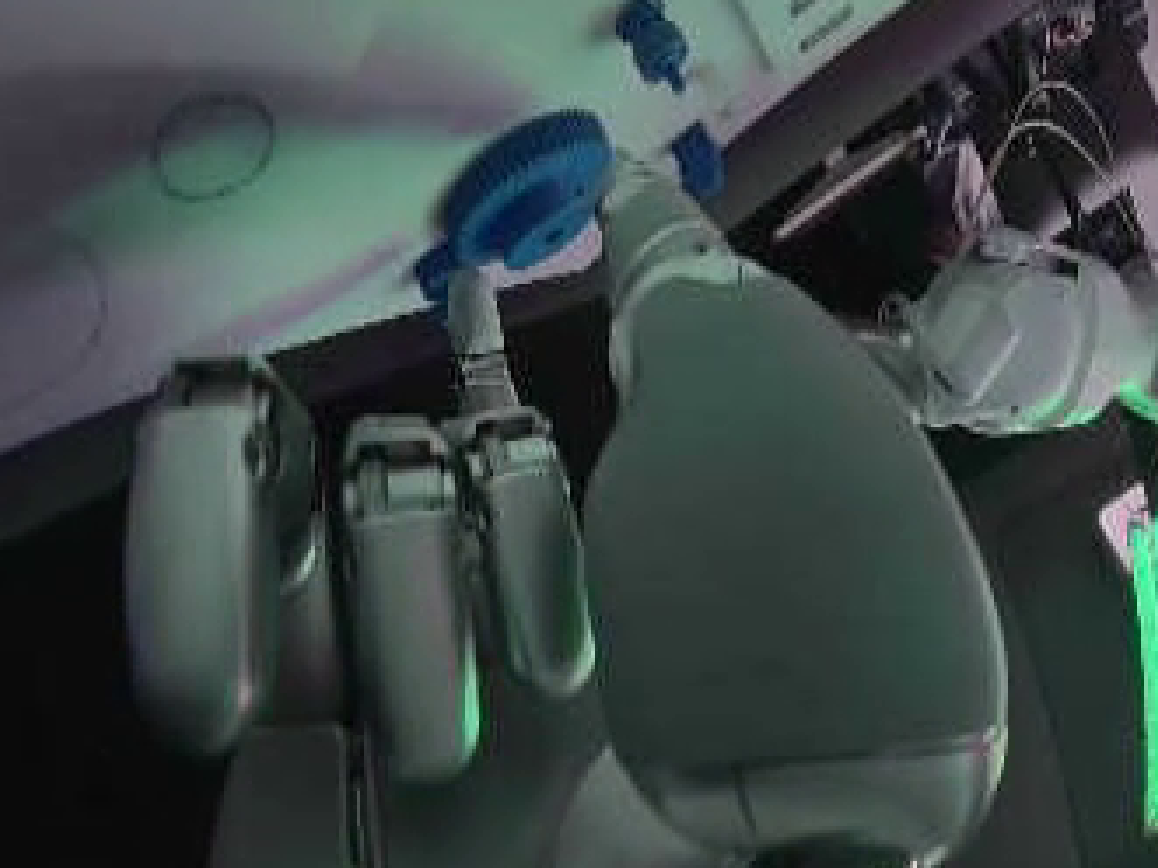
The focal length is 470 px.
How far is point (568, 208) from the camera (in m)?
0.152
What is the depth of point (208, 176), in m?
0.070
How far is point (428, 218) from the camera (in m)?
0.144
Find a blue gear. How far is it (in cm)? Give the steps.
Position in the image: (537, 187)
Opposite edges: (450, 232), (610, 153)
Size in pixels = sqrt((610 - 450)^2 + (232 - 153)^2) = 178 px
True size ≈ 5.4 cm
Distance = focal length * true size / size in pixels = 470 * 5.4 / 178 = 14.3 cm
